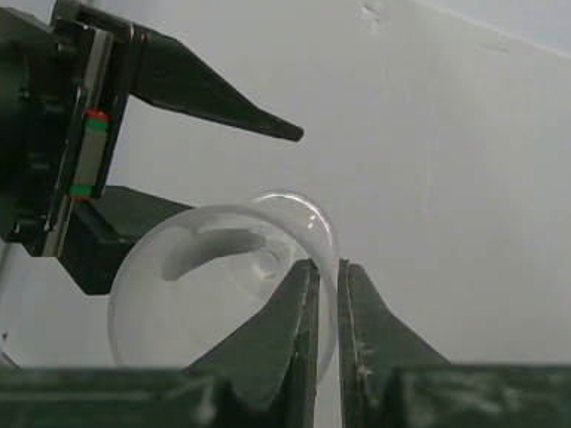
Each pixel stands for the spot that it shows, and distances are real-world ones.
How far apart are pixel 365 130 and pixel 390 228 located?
9.6cm

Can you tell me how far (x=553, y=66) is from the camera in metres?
0.463

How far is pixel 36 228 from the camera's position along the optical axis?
0.672ft

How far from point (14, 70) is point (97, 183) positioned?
4.6 cm

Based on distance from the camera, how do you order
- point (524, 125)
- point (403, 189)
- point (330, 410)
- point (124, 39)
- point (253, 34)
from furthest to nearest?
point (253, 34) → point (330, 410) → point (403, 189) → point (524, 125) → point (124, 39)

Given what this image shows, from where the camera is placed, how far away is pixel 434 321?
51.2cm

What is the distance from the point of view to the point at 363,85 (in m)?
0.548

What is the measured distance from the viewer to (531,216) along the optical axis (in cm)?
47.0

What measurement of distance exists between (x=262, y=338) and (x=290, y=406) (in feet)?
0.066

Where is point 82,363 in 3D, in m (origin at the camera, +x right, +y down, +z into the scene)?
(-0.246, 0.182, 0.735)

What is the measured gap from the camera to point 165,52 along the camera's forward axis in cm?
19.9

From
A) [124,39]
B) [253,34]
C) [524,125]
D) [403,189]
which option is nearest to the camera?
[124,39]

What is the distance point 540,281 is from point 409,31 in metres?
0.251

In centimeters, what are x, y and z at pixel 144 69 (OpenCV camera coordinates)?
(-4.6, -4.8, 19.8)

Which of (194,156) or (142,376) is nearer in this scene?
(142,376)

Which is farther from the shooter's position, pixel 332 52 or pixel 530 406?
pixel 332 52

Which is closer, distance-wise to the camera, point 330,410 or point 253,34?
point 330,410

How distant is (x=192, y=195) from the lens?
649 millimetres

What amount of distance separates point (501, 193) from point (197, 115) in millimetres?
344

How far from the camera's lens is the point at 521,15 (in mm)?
477

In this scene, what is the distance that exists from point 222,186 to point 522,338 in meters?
0.334

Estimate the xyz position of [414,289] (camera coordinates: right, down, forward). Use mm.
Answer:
(116, 68, 521)

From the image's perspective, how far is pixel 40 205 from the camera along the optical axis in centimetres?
20.4
